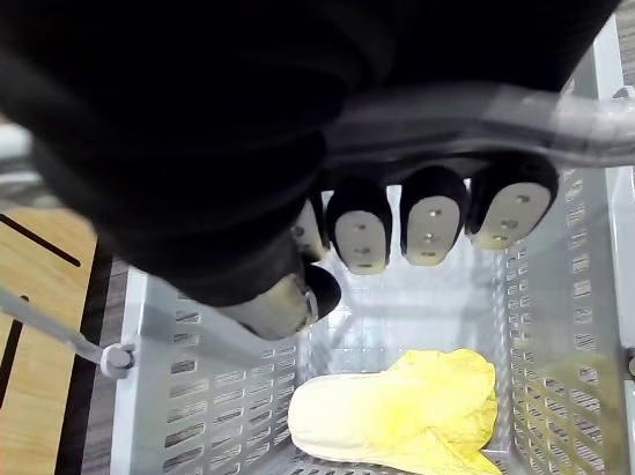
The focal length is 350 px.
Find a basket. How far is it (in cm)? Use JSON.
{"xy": [206, 462], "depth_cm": 23.2}
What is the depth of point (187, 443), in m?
0.218
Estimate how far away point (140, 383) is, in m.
0.185
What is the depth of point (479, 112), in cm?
6.7
